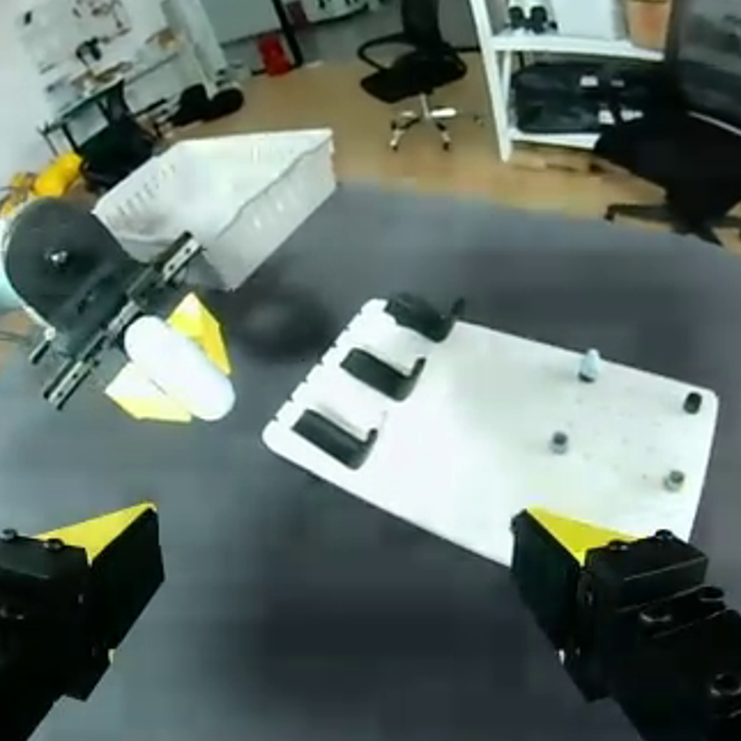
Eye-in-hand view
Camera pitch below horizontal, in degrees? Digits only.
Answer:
47
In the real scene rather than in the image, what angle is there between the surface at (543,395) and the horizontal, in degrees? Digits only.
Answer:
0
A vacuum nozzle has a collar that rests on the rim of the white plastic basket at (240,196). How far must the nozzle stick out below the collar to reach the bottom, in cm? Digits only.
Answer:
8
